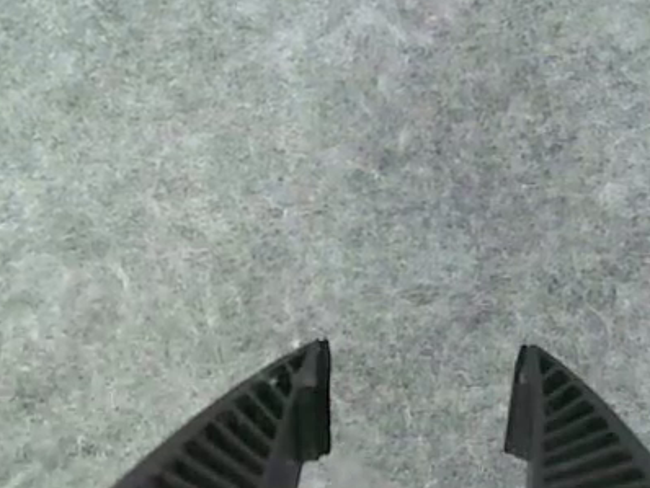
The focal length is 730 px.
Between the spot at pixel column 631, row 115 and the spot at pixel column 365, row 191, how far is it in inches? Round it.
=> Straight line: 3 inches.
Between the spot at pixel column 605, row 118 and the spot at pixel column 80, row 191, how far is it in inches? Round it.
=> Straight line: 7 inches.
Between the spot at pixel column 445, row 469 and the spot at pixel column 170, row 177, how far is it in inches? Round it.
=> Straight line: 5 inches.
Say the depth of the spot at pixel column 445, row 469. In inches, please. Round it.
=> The camera is 8 inches from the spot at pixel column 445, row 469.
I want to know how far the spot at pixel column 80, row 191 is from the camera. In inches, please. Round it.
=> 10 inches.
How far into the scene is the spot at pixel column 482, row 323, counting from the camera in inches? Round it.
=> Approximately 8 inches.
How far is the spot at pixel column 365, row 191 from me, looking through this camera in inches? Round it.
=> Roughly 9 inches.
